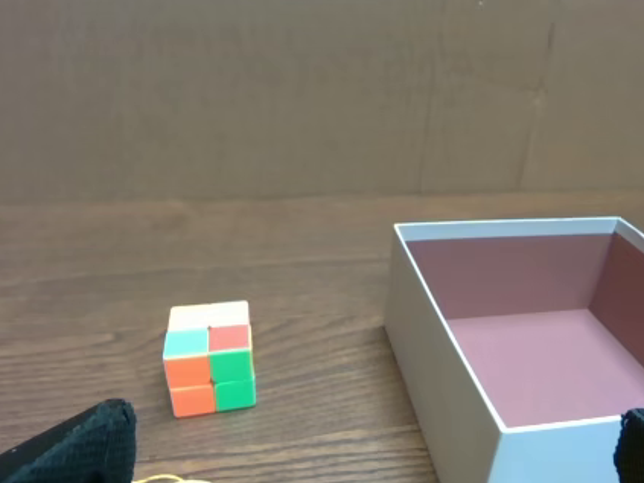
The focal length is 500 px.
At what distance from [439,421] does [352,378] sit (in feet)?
0.29

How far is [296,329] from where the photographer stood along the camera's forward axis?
39.4 cm

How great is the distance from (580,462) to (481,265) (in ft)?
0.62

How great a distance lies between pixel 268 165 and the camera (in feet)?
1.98

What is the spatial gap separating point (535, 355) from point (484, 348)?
0.128 ft

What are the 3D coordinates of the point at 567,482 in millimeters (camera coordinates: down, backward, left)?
(113, -216, -114)

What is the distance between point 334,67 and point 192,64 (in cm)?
15.0

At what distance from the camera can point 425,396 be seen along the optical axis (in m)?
0.29

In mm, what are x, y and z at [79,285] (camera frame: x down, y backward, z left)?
(38, -446, 204)

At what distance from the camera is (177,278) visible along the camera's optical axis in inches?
18.06

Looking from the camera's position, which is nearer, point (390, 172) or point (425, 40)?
point (425, 40)

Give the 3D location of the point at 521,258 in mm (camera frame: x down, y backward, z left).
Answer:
(13, -382, -160)

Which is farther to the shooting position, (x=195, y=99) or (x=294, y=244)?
(x=195, y=99)

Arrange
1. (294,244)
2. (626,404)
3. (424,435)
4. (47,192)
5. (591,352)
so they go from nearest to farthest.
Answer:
(424,435)
(626,404)
(591,352)
(294,244)
(47,192)

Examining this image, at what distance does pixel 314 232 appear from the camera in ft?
1.77

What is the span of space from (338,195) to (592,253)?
0.32 metres

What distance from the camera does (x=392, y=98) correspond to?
58.0 centimetres

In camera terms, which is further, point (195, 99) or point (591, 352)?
point (195, 99)

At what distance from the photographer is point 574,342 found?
37.6 centimetres

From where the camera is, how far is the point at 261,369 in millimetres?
354

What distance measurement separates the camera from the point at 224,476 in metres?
0.28

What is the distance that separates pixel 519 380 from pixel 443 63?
0.38 metres

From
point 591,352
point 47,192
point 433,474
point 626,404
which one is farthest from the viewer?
point 47,192
